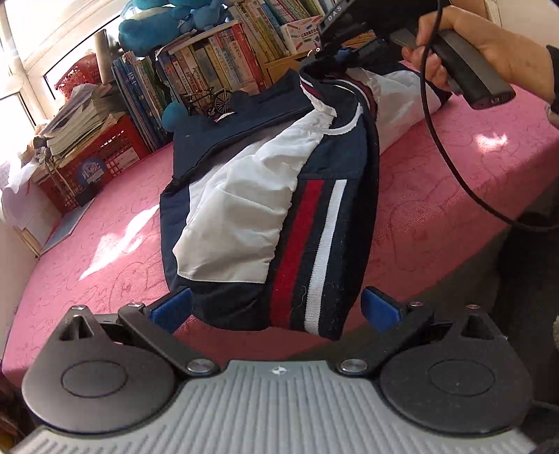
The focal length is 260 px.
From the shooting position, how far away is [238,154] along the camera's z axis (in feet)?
1.075

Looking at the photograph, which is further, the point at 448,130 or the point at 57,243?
the point at 57,243

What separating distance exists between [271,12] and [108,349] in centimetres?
80.4

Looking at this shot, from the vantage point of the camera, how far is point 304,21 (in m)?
0.530

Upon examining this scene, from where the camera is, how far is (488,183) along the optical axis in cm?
17.3

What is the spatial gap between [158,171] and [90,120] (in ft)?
0.839

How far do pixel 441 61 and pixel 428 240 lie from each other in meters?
0.156

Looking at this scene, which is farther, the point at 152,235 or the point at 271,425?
the point at 152,235

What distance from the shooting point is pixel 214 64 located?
590 millimetres

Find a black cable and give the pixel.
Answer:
(450,163)

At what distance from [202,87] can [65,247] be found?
52.0cm

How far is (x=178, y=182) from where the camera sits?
33.2 cm

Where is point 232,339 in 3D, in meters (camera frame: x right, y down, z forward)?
(-0.033, 0.082, 0.176)

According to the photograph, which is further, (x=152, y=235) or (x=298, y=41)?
(x=298, y=41)

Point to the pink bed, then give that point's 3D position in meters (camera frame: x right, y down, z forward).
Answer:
[104,244], at (-0.265, 0.028, 0.335)

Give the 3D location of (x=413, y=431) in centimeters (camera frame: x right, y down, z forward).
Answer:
(2.7, 4.0, 3.4)

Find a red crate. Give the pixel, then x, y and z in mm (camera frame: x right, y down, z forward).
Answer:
[93,158], at (-506, -186, 565)

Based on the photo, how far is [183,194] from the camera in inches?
12.53

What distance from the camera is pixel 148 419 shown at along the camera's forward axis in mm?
37

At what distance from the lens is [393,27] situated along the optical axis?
0.183 m
